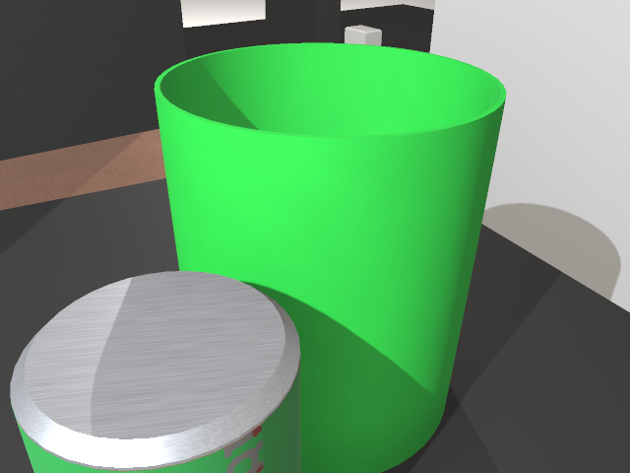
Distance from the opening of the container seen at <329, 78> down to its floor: 14.6 cm
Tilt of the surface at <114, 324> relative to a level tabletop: 0 degrees
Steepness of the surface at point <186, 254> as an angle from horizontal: 89 degrees
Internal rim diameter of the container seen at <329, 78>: 12.6 cm
